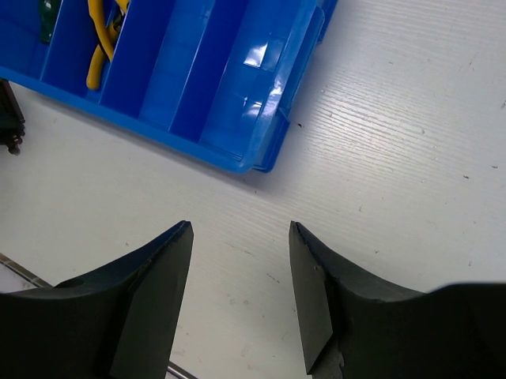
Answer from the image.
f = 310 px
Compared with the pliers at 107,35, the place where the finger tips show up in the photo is lower.
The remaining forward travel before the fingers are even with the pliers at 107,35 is 27 centimeters.
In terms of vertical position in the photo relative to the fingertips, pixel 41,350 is further down.
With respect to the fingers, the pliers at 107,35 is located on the left.
